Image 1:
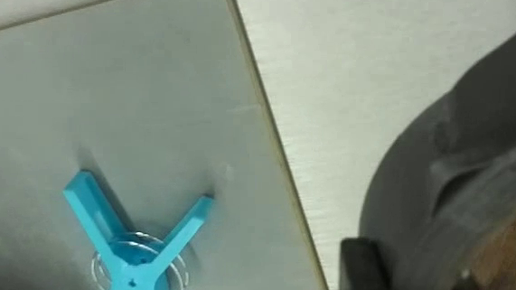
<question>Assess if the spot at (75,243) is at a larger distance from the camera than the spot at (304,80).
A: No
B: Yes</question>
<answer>B</answer>
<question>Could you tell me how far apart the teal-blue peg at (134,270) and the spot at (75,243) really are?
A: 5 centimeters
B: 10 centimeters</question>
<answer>A</answer>
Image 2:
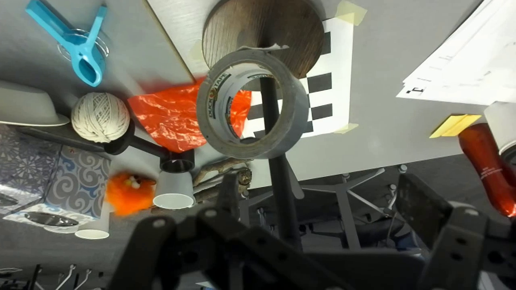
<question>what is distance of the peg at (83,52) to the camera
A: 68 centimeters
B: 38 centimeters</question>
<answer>B</answer>
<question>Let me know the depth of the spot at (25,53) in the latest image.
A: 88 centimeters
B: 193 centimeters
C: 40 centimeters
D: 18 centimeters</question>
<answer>C</answer>
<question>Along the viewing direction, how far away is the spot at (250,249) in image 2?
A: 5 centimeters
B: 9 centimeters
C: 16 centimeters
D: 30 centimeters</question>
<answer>B</answer>
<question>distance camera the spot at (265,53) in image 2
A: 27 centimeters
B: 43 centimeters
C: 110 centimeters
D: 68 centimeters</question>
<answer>A</answer>
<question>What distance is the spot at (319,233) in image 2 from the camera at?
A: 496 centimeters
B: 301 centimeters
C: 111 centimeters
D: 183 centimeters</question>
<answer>B</answer>
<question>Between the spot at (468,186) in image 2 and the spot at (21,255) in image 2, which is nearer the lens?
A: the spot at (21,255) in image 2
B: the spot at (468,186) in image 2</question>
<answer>B</answer>
